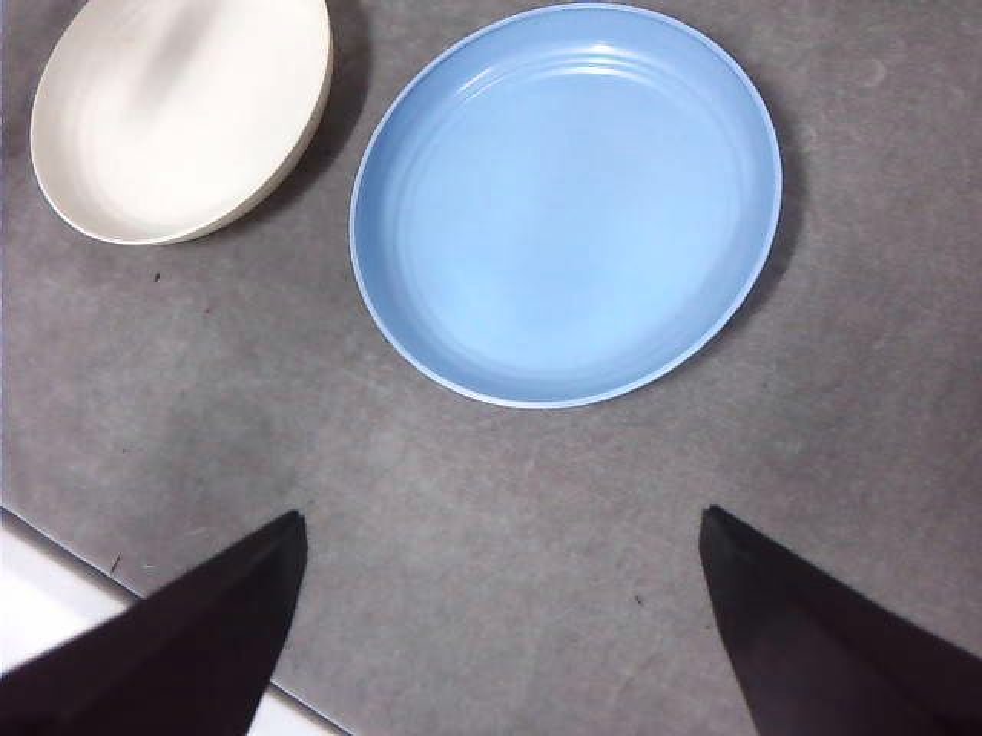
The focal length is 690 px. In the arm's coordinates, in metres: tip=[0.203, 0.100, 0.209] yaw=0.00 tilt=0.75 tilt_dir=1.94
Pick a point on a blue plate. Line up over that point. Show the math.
Blue plate: at (565, 198)
Where the gripper would land: (641, 568)
Gap right in the picture: about -0.026 m
Gap up in the picture: about 0.175 m
Picture right, in the arm's axes = (cos(yaw), sin(yaw)) = (cos(0.00), sin(0.00)) = (1.000, 0.000)
Picture up, in the arm's axes = (-sin(yaw), cos(yaw)) = (0.000, 1.000)
Move = gap right * picture right + gap up * picture up = -0.026 * (1.000, 0.000) + 0.175 * (0.000, 1.000) = (-0.026, 0.175) m
New position = tip + move = (0.203, 0.100) + (-0.026, 0.175) = (0.177, 0.275) m
Distance to move = sqrt((-0.026)^2 + 0.175^2) = 0.177 m
Lined up already (within 0.02 m)? 0.177 >= 0.02, so no
